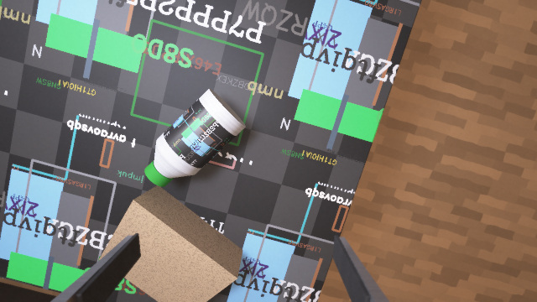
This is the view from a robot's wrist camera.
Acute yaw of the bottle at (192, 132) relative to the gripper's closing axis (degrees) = 44
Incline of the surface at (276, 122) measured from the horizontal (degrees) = 0
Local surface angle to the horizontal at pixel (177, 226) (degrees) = 89
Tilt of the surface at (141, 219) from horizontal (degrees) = 24
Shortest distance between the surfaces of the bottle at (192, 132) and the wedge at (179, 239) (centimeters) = 1.8
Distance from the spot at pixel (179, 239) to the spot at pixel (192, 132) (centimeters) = 11.6
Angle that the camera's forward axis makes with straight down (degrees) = 7
